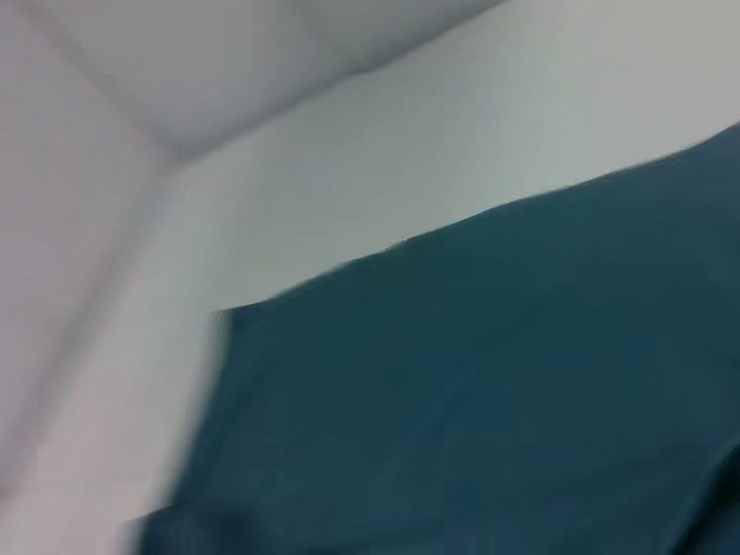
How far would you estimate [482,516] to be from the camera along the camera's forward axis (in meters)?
0.403

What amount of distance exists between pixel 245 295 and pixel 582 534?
0.515m

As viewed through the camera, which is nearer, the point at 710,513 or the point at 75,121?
the point at 710,513

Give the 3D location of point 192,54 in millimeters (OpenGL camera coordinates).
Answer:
(-275, 337, -1053)

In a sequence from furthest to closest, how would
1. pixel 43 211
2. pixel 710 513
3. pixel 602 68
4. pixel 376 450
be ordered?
pixel 43 211 → pixel 602 68 → pixel 376 450 → pixel 710 513

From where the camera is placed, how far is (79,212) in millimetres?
1038

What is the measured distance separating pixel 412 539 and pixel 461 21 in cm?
68.5

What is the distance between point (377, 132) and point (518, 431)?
1.684ft

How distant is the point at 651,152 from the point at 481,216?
0.469ft

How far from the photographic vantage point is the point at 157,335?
881 mm

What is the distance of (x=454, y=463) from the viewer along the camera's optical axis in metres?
0.441

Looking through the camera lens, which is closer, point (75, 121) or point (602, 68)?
point (602, 68)

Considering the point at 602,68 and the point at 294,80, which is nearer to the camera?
the point at 602,68

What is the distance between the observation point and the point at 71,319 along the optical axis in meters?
0.990

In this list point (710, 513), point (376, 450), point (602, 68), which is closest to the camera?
point (710, 513)

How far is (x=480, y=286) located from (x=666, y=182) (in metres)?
0.149

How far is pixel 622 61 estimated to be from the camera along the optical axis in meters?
0.617

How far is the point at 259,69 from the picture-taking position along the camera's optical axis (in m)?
1.048

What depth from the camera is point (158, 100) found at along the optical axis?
3.753 ft

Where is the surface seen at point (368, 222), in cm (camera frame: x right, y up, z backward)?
(-0.9, 6.0, -71.8)

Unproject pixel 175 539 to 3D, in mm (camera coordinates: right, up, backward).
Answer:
(-167, -214, -584)

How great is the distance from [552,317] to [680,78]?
0.234 metres

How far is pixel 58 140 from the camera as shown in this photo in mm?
1034
